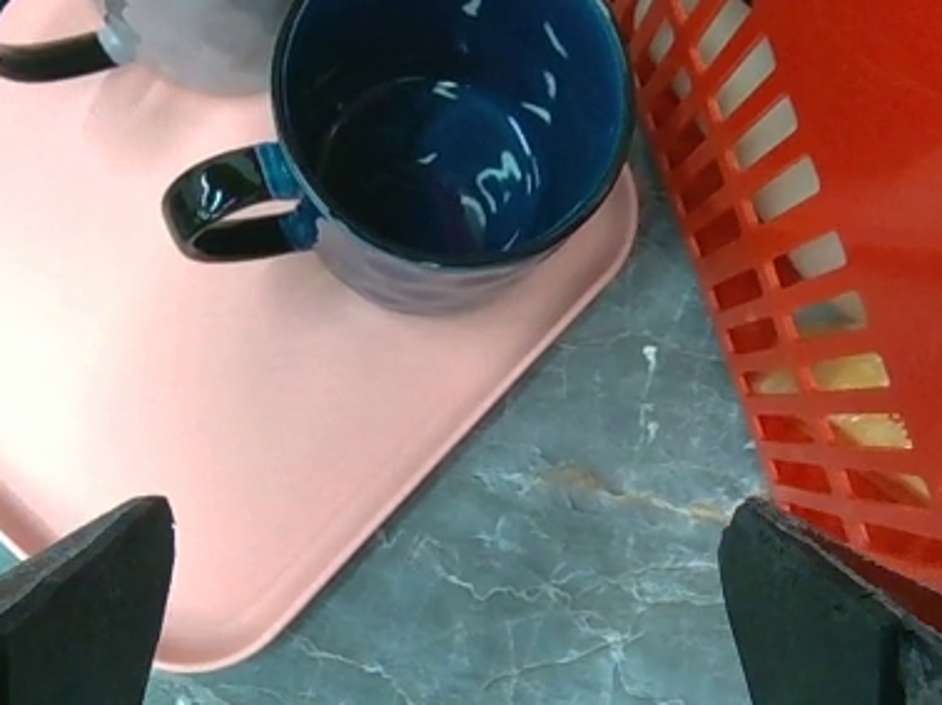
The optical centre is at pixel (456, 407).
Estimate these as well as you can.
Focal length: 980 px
Starting at the gripper's fingertips, how far do you go along each camera axis (x right, y down, z forward) to get to the navy mug? Answer in cm as x, y, z.
[0.1, -11.9, 15.4]

